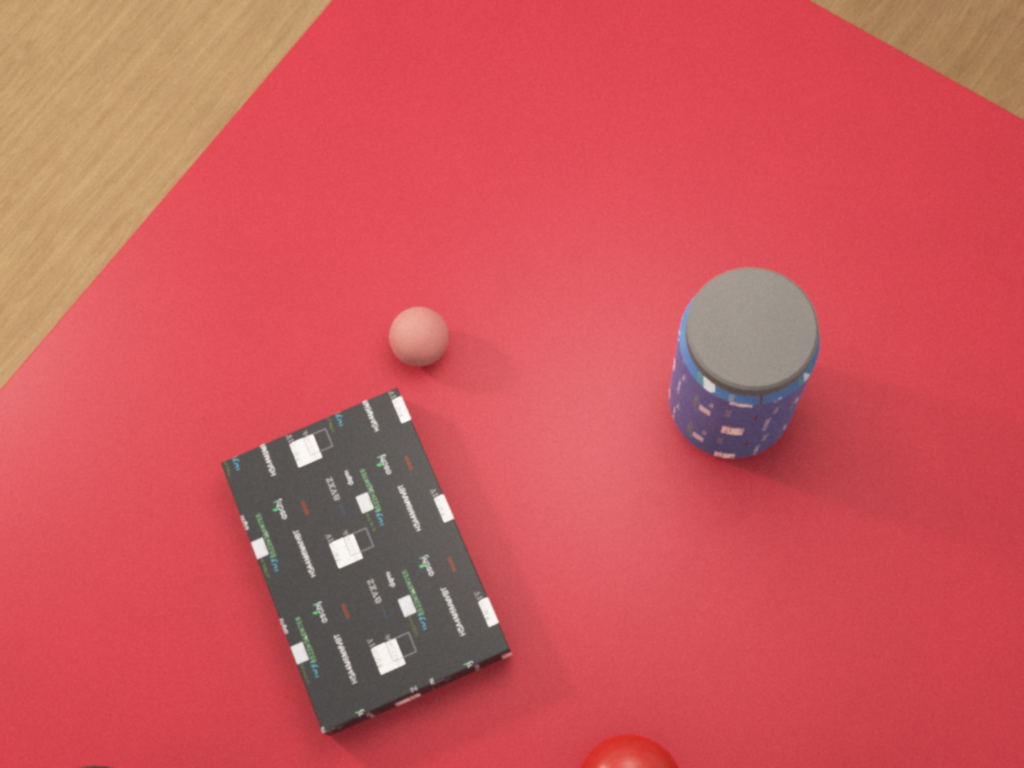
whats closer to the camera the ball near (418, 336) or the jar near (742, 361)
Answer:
the jar
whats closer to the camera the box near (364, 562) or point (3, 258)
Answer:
the box near (364, 562)
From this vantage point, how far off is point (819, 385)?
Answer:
approximately 101.2 cm
